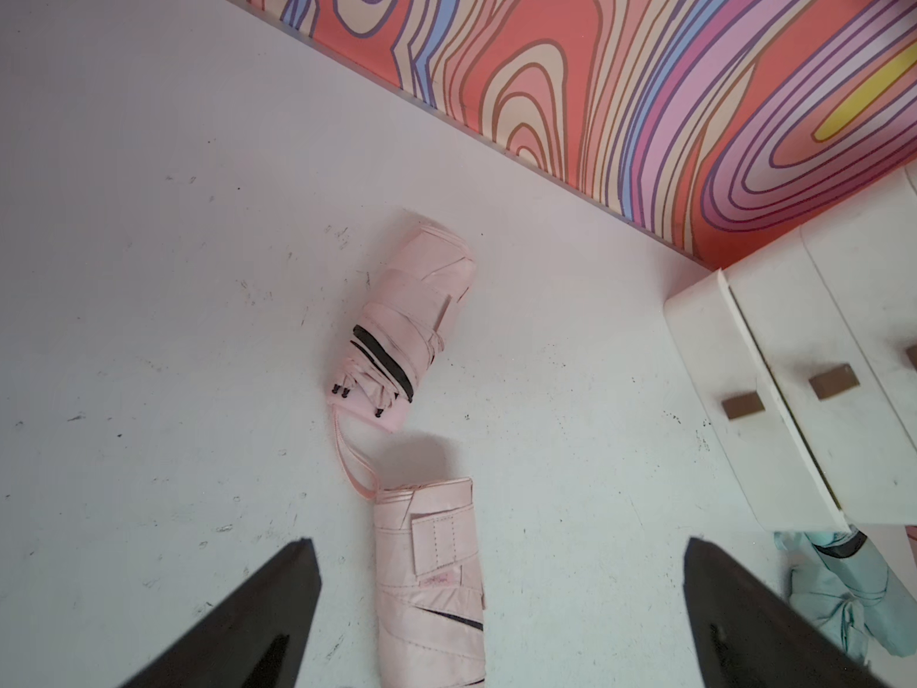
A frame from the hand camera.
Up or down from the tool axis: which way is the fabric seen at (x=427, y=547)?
down
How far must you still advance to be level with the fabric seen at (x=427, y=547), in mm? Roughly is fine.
94
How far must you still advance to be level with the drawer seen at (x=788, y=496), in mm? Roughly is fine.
231
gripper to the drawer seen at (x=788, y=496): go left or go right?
right
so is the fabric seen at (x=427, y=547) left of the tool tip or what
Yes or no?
yes
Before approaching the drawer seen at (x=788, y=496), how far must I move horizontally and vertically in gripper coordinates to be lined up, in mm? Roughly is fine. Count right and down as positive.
(300, 226)
